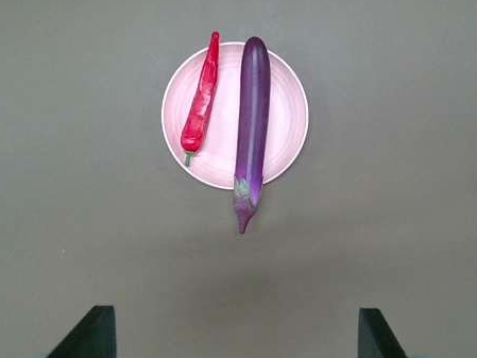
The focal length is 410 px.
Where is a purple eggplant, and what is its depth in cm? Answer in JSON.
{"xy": [255, 70], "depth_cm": 50.7}
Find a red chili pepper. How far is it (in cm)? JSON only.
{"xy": [193, 132], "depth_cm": 54.6}
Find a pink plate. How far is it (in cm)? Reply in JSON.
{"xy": [213, 164], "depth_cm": 57.4}
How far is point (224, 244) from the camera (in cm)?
58.7
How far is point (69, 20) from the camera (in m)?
0.560
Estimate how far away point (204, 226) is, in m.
0.585
